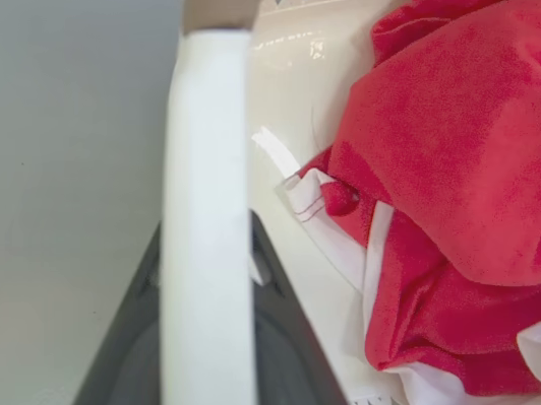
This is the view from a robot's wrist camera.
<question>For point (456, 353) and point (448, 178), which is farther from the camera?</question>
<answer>Point (456, 353).</answer>
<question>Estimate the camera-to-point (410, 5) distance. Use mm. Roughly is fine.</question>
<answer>193 mm.</answer>
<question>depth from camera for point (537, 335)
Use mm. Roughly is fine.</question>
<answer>190 mm.</answer>
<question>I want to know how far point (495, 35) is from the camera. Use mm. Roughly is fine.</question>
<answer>159 mm.</answer>
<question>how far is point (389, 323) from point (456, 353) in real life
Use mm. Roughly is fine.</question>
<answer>30 mm.</answer>
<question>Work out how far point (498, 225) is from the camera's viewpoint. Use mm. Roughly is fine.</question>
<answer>169 mm.</answer>
